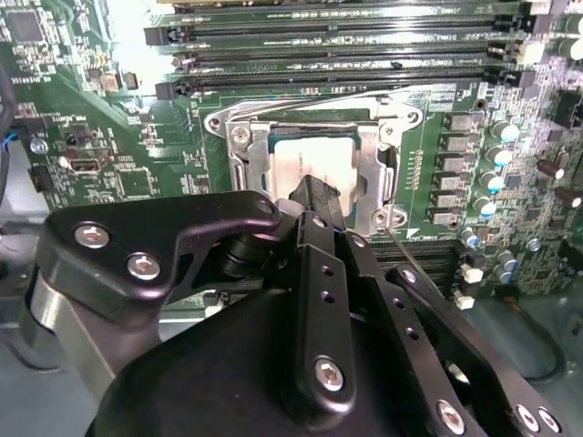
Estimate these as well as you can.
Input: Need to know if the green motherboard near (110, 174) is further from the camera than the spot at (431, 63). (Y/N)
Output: Y
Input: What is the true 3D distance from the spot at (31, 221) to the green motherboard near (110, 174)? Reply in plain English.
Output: Best guess: 75 millimetres.
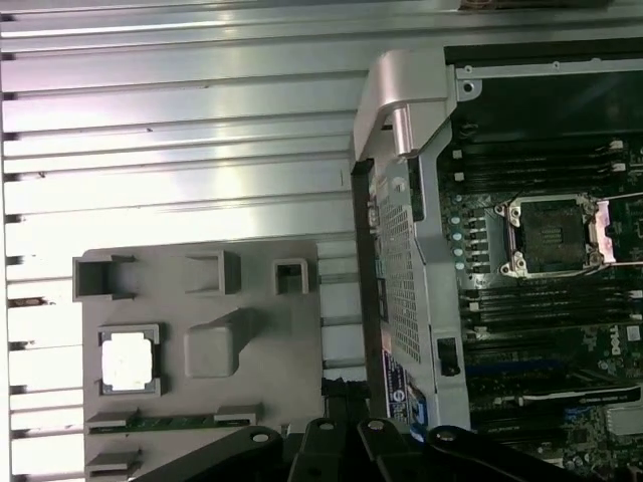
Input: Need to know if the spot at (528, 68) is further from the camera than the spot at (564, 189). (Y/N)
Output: N
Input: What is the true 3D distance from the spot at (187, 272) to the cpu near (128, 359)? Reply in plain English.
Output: Best guess: 91 millimetres.
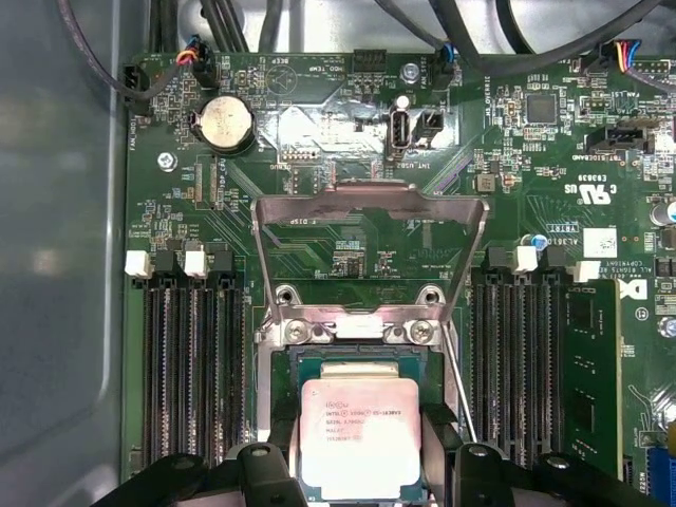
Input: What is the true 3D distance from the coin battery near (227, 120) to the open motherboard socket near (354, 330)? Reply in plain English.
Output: Best guess: 93 millimetres.
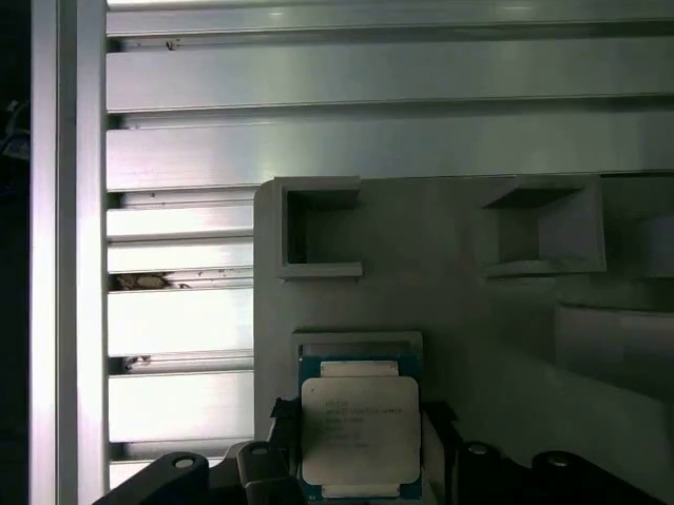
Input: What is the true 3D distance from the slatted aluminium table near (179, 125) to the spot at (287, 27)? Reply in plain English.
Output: Best guess: 74 millimetres.
